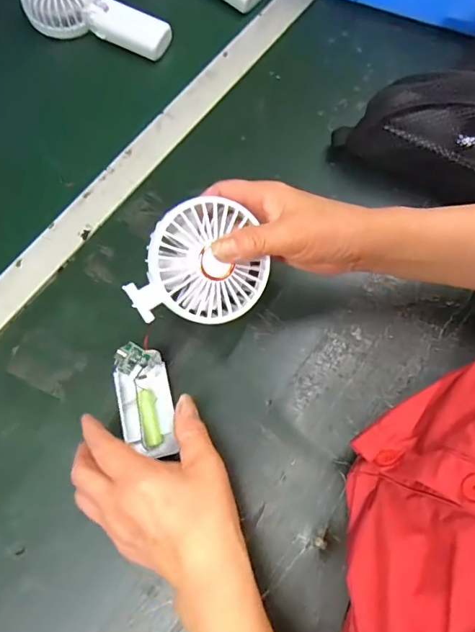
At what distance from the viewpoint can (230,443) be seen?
0.390 m

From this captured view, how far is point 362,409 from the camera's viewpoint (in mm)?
394

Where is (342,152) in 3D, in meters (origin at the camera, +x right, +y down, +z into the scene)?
(0.106, -0.166, 0.454)

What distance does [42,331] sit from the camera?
431 mm

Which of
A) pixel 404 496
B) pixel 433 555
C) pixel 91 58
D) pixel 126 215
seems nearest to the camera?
pixel 433 555

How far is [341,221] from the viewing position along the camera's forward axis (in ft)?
1.044

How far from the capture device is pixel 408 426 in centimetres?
32.0

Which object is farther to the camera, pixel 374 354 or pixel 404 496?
pixel 374 354

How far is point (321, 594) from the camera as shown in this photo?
34.6cm

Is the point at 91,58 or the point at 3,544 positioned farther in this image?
the point at 91,58

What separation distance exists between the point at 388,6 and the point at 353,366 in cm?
43.3

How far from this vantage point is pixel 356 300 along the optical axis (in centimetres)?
42.7

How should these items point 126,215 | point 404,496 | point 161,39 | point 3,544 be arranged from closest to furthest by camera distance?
1. point 404,496
2. point 3,544
3. point 126,215
4. point 161,39

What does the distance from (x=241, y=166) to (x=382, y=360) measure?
0.822 feet

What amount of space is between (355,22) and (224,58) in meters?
0.166

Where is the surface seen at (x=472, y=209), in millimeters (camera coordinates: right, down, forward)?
(178, -81, 336)

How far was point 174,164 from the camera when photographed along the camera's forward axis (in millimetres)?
478

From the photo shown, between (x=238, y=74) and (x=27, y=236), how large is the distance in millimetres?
467

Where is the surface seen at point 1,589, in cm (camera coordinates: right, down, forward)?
(-19.0, 22.1, 36.4)

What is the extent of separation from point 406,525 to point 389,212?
8.34 inches

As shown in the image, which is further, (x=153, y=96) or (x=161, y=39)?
(x=153, y=96)

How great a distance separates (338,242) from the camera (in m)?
0.315

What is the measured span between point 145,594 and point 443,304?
1.185ft
